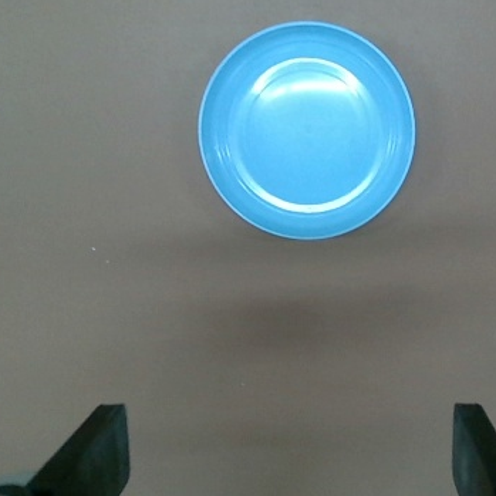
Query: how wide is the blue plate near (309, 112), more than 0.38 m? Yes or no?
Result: no
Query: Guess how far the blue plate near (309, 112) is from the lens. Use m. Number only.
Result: 0.517
